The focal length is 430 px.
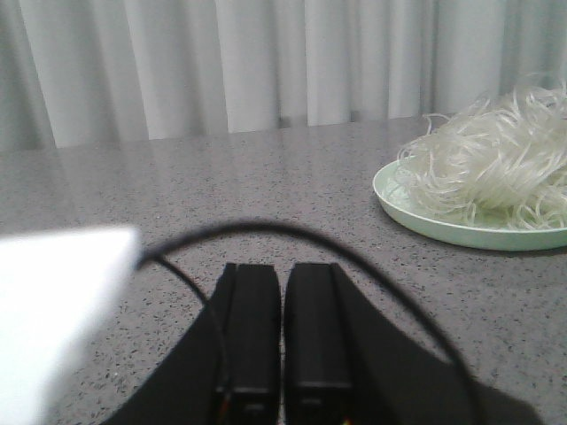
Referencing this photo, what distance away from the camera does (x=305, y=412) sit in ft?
0.253

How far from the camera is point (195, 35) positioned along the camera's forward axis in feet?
2.301

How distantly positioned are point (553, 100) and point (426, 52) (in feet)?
1.342

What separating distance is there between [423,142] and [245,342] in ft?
0.993

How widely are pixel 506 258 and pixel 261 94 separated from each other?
49.2cm

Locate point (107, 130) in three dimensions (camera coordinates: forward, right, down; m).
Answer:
(0.763, -0.308, -0.109)

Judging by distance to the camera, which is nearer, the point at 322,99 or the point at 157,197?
the point at 157,197

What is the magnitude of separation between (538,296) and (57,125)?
716mm

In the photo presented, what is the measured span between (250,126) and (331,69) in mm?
159

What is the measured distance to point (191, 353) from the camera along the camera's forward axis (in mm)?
76

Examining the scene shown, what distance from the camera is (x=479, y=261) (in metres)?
0.292

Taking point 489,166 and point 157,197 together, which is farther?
point 157,197

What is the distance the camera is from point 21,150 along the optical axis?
0.759 meters

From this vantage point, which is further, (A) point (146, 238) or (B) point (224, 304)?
(A) point (146, 238)

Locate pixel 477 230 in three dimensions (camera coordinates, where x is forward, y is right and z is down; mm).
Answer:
(293, 129, 25)

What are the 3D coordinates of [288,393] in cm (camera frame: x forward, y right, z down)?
(7.8, 0.1, 3.6)

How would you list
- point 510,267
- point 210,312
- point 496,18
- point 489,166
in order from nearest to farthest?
point 210,312, point 510,267, point 489,166, point 496,18

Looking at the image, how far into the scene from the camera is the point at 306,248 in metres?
0.330

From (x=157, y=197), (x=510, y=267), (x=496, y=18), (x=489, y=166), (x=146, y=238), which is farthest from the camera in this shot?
(x=496, y=18)

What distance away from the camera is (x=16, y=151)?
74.3 cm

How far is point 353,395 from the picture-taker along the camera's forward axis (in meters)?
0.076

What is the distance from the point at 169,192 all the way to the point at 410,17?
1.457 feet

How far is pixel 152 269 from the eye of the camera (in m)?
0.321
